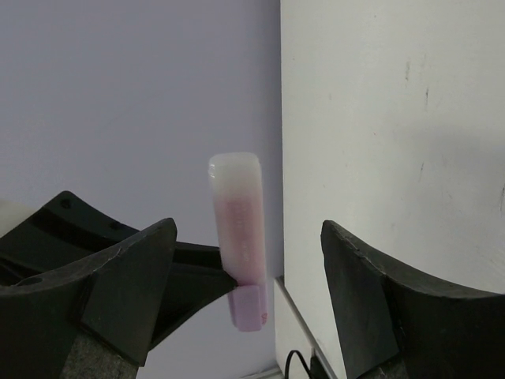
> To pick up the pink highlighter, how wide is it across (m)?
0.022 m
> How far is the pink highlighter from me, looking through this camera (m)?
0.132 m
